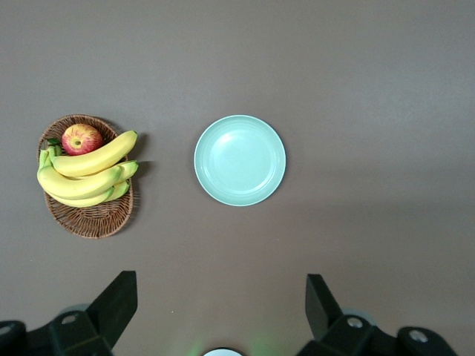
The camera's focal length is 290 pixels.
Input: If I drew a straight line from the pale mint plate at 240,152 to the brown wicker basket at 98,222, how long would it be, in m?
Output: 0.373 m
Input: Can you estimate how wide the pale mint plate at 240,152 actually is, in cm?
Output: 19.7 cm
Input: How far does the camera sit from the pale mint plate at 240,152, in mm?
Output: 640 mm
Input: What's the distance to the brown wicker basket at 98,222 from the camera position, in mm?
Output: 676 mm
